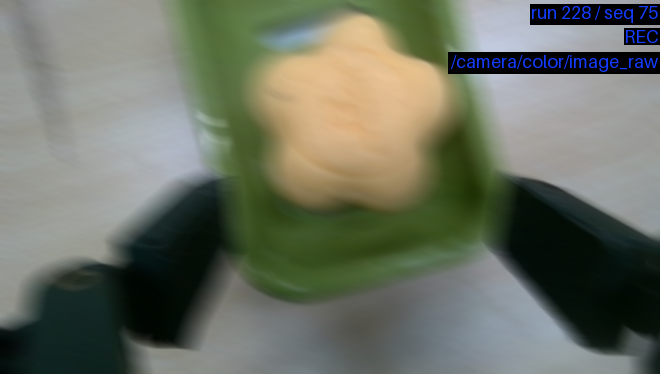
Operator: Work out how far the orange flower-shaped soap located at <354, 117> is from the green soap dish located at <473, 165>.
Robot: roughly 51 millimetres
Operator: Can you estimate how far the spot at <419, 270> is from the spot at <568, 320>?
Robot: roughly 45 millimetres
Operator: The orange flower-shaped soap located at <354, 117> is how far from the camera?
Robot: roughly 88 millimetres
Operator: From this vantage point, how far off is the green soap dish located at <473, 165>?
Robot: roughly 114 millimetres
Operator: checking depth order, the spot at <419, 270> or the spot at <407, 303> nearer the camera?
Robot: the spot at <419, 270>
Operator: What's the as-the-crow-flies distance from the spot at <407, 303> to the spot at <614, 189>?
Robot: roughly 102 millimetres
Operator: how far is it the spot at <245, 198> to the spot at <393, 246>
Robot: roughly 53 millimetres
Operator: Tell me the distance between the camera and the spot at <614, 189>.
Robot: roughly 144 millimetres
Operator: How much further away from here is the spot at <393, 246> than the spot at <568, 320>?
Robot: roughly 44 millimetres
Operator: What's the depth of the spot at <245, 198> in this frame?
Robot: roughly 112 millimetres
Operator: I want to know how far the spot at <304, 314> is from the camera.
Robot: roughly 145 millimetres
